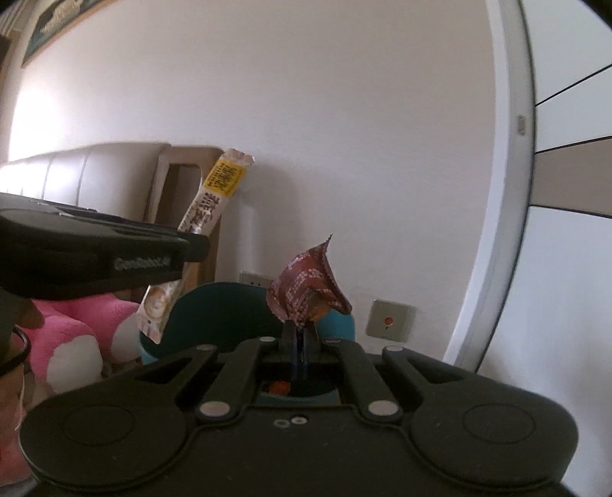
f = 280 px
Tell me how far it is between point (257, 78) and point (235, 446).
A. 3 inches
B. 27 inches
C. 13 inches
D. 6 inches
B. 27 inches
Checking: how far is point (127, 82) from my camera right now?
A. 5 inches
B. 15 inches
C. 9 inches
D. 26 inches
D. 26 inches
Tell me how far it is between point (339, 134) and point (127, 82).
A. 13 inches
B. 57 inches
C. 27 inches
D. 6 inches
C. 27 inches
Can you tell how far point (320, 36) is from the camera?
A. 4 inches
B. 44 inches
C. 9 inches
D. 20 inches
D. 20 inches
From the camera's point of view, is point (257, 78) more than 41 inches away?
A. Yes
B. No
B. No
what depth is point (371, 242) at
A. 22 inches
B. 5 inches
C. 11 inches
A. 22 inches
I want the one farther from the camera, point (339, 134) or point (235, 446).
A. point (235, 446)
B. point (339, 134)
B. point (339, 134)
